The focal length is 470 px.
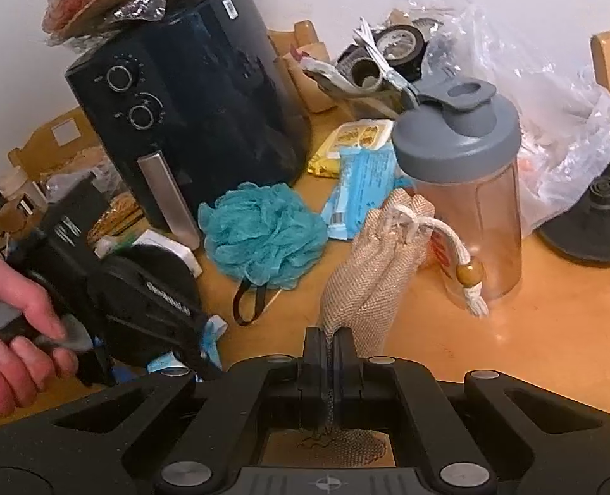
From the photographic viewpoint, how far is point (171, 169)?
1.870 feet

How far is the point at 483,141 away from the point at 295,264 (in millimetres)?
248

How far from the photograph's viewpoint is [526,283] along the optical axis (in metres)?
0.40

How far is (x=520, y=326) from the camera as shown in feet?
1.21

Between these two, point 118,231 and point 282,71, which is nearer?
point 282,71

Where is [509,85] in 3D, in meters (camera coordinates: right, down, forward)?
(0.214, -0.169, 0.445)

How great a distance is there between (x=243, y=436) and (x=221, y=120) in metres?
0.52

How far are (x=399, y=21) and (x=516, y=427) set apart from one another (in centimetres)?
70.3

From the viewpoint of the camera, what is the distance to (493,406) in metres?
0.07

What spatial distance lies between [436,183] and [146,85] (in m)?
0.37

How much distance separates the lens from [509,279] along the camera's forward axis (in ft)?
1.22

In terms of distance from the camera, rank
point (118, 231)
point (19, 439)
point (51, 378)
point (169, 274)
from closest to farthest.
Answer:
point (19, 439) < point (51, 378) < point (169, 274) < point (118, 231)

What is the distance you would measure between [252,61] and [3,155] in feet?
3.01

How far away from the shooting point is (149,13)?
44.3 cm

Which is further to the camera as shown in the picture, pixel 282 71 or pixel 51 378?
pixel 282 71

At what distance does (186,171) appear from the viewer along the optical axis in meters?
0.57

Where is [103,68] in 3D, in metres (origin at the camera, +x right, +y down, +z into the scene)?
(-0.241, -0.209, 0.498)

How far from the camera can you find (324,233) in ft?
1.62

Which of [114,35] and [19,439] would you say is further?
[114,35]

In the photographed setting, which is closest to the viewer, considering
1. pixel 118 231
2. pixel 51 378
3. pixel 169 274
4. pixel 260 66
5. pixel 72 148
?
pixel 51 378

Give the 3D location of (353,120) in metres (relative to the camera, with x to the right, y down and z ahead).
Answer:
(0.070, -0.186, 0.676)

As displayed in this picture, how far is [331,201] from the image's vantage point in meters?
0.58
